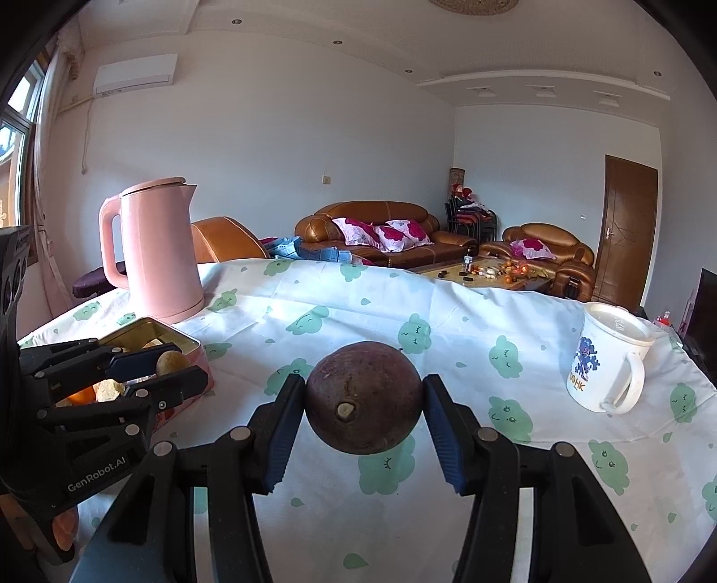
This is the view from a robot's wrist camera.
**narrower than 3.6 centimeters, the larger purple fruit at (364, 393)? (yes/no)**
no

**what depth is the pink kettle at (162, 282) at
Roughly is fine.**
34 centimeters

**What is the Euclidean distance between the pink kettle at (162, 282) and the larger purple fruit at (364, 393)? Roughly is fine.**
40 centimeters

